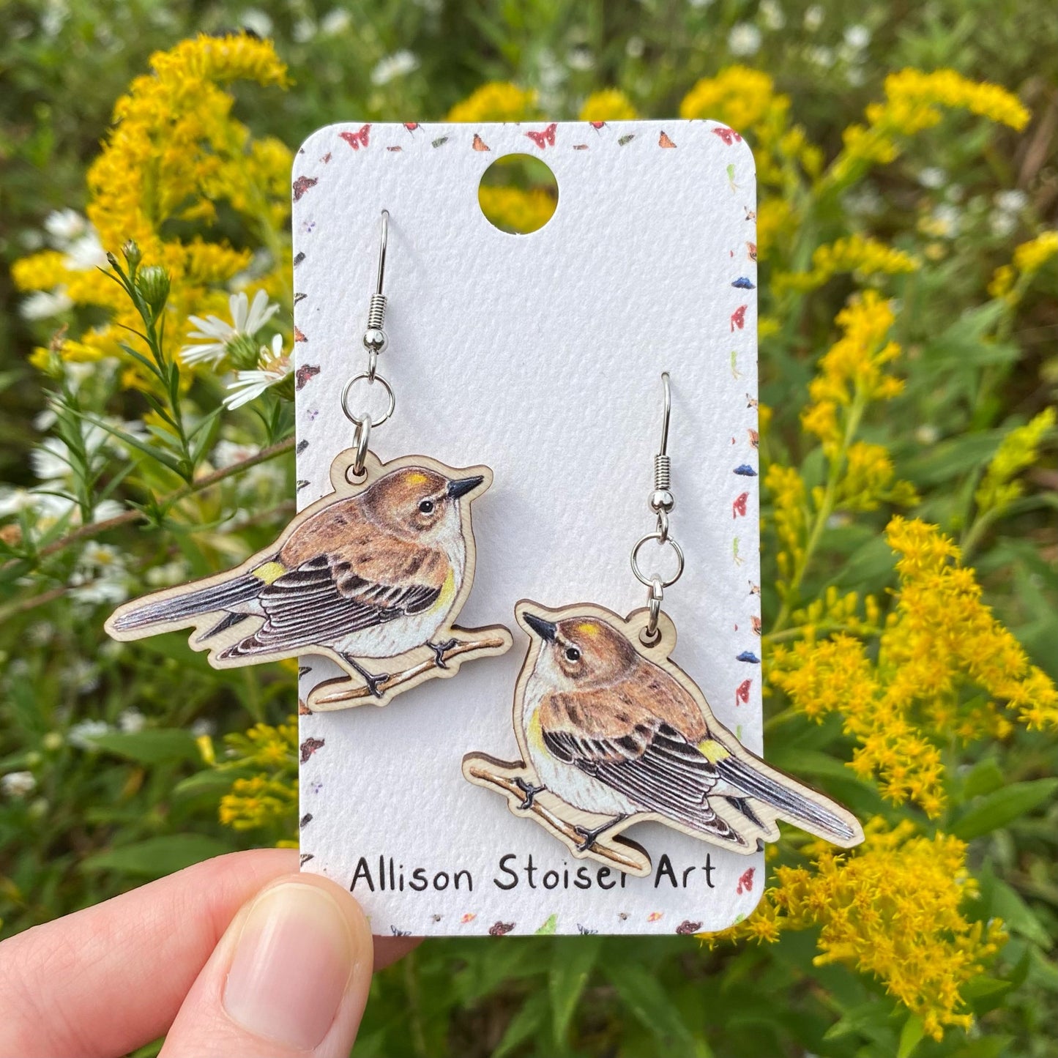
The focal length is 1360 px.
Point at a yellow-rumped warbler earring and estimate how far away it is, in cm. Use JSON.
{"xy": [636, 734], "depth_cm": 14.3}
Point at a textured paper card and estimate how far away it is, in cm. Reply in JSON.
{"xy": [553, 489], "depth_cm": 15.1}
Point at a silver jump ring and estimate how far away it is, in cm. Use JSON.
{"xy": [653, 611], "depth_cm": 14.4}
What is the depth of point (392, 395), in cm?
15.1
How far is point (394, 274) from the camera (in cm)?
15.3
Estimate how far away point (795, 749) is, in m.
0.167
